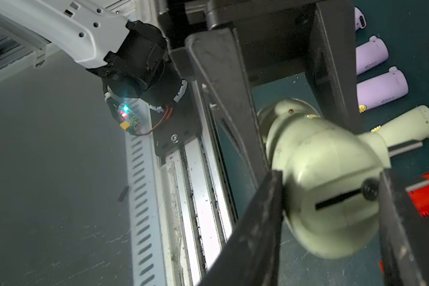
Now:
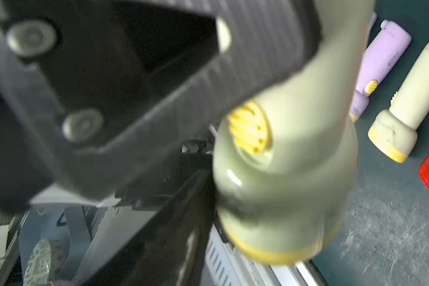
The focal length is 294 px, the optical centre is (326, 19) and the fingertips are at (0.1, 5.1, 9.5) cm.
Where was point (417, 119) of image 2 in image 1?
[384, 155]
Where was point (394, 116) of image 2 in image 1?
[368, 143]
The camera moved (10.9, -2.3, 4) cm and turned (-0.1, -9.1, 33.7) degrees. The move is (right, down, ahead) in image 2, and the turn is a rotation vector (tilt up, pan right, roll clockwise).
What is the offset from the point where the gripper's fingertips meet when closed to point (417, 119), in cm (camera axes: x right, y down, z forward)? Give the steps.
Same point in image 1: (384, 155)
Lens distortion: small
With the camera's turn undone = (384, 155) rotated by (0.1, 9.1, -33.7) degrees = (503, 91)
Parallax in x = 503 − 417 = 86 px
Pixels from centre = 503 − 326 = 177 px
Depth = (focal length × move right − pixels from centre × move ahead) ÷ parallax = (294 × 10.9 − 177 × 4) ÷ 86 = (3204.6 − 708) ÷ 86 = 2496.6 ÷ 86 = 29.0 cm
Right of the camera ≈ 9.0 cm
Down from the camera ≈ 9.2 cm
From the fingertips = (right, down, depth) − fingertips = (9.0, 9.2, 29.0) − (0.1, 5.1, 9.5) = (8.9, 4.1, 19.5) cm
Between the fingers? no
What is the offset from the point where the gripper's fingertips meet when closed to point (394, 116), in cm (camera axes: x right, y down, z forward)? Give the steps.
Same point in image 1: (368, 143)
Lens distortion: small
With the camera's turn undone = (368, 143) rotated by (0.1, 9.1, -33.7) degrees = (481, 89)
Parallax in x = 481 − 394 = 87 px
Pixels from centre = 481 − 326 = 155 px
Depth = (focal length × move right − pixels from centre × move ahead) ÷ parallax = (294 × 10.9 − 155 × 4) ÷ 87 = (3204.6 − 620) ÷ 87 = 2584.6 ÷ 87 = 29.7 cm
Right of the camera ≈ 6.9 cm
Down from the camera ≈ 9.1 cm
From the fingertips = (right, down, depth) − fingertips = (6.9, 9.1, 29.7) − (0.1, 5.1, 9.5) = (6.8, 4.0, 20.2) cm
Between the fingers? no
